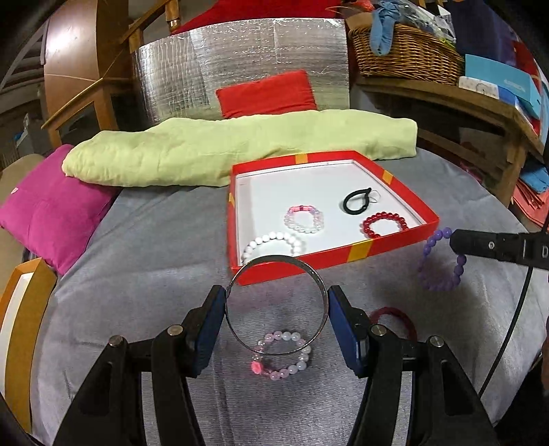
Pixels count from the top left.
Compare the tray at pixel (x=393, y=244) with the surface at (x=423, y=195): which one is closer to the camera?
the tray at pixel (x=393, y=244)
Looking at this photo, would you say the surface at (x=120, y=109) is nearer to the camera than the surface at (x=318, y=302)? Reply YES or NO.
NO
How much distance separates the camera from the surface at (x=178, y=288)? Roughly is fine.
22 cm
